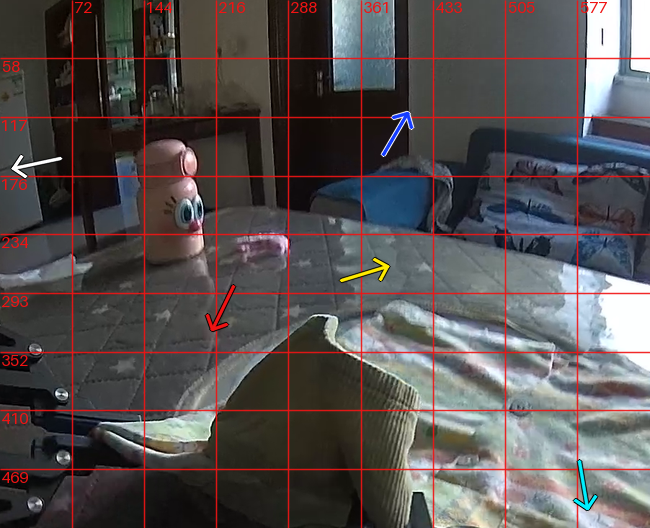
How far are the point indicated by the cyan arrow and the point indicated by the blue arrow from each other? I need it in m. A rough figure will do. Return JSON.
{"value_m": 2.3}
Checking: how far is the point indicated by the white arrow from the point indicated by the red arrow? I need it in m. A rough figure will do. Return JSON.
{"value_m": 4.6}
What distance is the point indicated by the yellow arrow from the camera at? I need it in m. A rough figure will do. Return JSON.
{"value_m": 0.6}
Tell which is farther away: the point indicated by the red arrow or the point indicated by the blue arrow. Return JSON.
{"value": "point indicated by the blue arrow"}
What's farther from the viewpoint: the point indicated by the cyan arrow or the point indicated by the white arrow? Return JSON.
{"value": "point indicated by the white arrow"}
